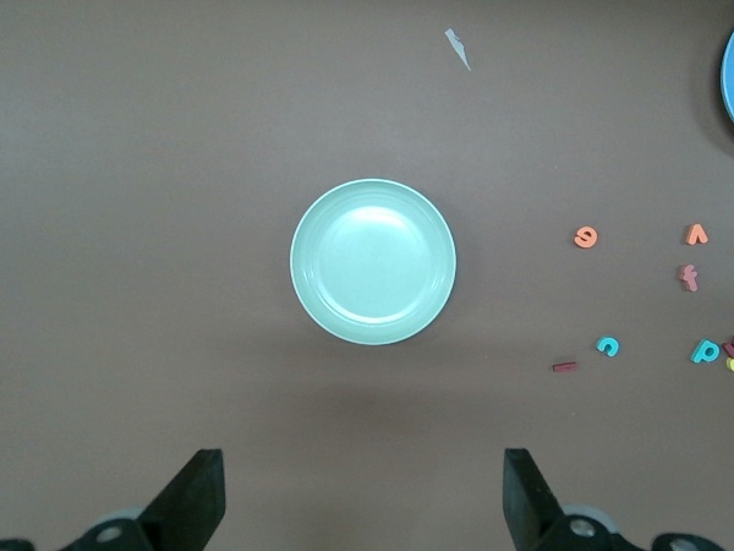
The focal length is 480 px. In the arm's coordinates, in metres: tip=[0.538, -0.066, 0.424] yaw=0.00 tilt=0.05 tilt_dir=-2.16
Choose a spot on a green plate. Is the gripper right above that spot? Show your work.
Green plate: at (373, 256)
Where the gripper would land: (397, 285)
Error right in the image ≈ -0.028 m
Error up in the image ≈ 0.035 m
Image right, in the arm's axes = (cos(yaw), sin(yaw)) = (cos(0.00), sin(0.00)) = (1.000, 0.000)
Image up, in the arm's axes = (-sin(yaw), cos(yaw)) = (0.000, 1.000)
Move = error right · image right + error up · image up = -0.028 · (1.000, 0.000) + 0.035 · (0.000, 1.000) = (-0.028, 0.035) m
Goal = tip + move = (0.538, -0.066) + (-0.028, 0.035) = (0.510, -0.031) m
Distance to move = √((-0.028)² + 0.035²) = 0.045 m
Lined up (within 0.02 m)? 0.045 ≥ 0.02, so no
